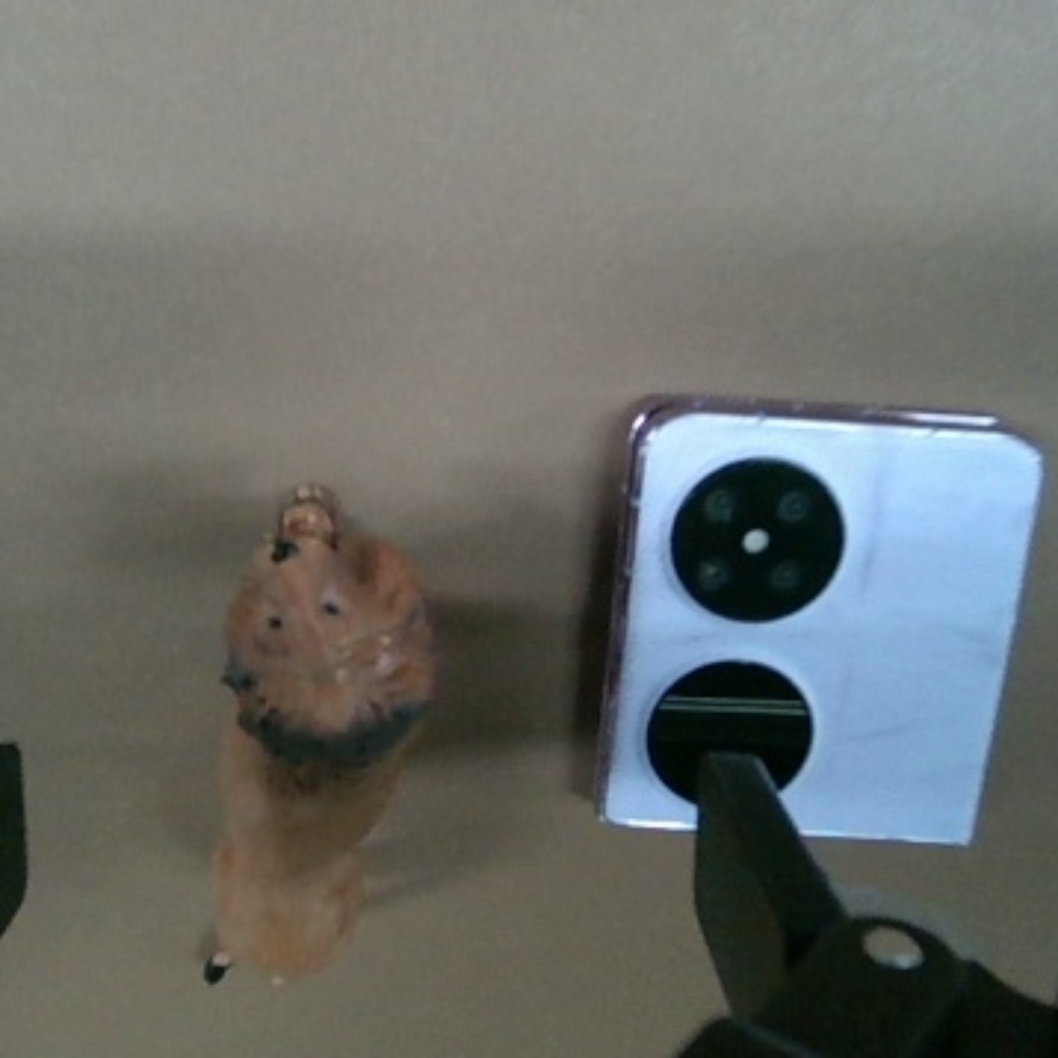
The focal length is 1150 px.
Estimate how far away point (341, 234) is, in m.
0.213
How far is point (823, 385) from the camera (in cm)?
21.8
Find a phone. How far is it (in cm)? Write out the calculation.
Position in the image: (823, 557)
Opposite edges: (615, 602), (1009, 638)
Apparent span = √((1009 − 615)² + (638 − 602)²) = 396 px
Actual span ≈ 7.3 cm
Distance = focal length × actual span ÷ apparent span = 1150 × 7.3 ÷ 396 = 21.2 cm
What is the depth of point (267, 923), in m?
0.217
